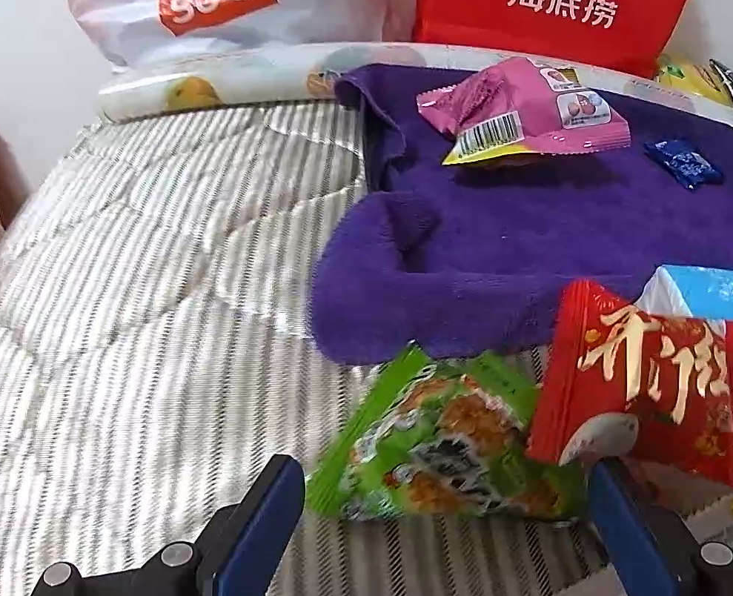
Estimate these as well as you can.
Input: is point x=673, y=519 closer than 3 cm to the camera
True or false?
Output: false
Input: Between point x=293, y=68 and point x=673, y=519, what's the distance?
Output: 32.8 cm
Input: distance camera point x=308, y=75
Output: 29.7 cm
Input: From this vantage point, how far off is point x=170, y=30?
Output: 28.6 cm
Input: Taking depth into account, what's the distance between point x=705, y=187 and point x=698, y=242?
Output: 8.7 cm
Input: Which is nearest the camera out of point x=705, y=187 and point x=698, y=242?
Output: point x=698, y=242
